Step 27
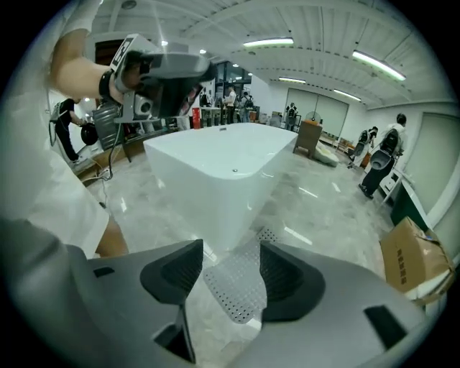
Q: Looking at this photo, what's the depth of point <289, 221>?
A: 85.6 cm
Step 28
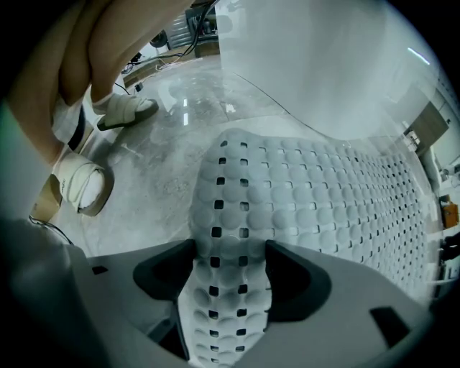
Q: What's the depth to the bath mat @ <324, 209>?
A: 11.1 cm
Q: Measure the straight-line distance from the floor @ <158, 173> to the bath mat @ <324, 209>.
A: 24.4 cm
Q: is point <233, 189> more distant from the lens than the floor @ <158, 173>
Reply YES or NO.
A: NO
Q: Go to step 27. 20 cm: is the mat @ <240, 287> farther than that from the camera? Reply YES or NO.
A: YES
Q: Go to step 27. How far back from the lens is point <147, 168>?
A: 139.4 cm
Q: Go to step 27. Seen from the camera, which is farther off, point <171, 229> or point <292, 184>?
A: Point <292, 184>
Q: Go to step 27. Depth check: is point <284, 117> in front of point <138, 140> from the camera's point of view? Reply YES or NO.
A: NO
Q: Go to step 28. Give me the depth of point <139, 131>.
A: 22.1 cm
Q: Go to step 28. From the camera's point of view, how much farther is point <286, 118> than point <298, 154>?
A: 4.2 cm
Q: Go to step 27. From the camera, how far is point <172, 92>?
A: 12.0 cm
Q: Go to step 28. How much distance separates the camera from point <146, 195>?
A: 13.8 cm
